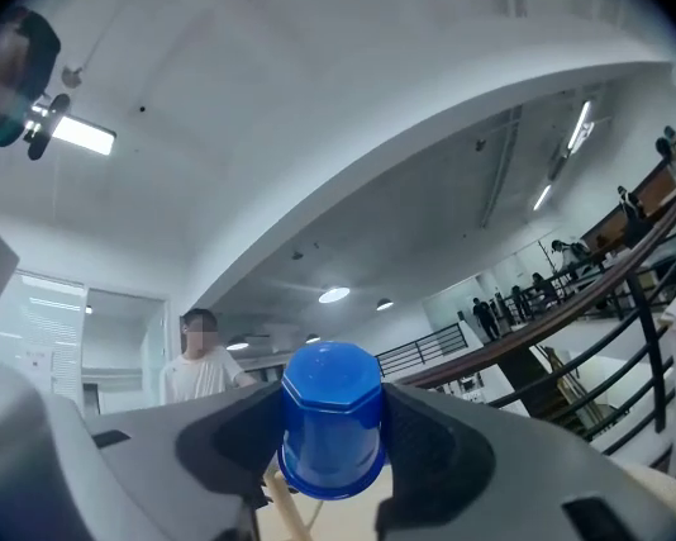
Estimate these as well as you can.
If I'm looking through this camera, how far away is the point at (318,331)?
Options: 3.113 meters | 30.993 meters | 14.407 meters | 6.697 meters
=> 6.697 meters
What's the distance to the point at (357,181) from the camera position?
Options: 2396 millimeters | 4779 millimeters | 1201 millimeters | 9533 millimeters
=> 1201 millimeters
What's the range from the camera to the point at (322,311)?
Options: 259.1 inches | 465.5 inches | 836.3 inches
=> 259.1 inches
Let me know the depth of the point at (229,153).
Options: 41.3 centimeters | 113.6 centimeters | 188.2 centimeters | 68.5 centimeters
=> 188.2 centimeters
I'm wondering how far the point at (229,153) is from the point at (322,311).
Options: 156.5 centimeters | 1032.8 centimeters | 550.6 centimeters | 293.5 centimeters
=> 550.6 centimeters
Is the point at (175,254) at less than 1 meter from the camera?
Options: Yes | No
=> No
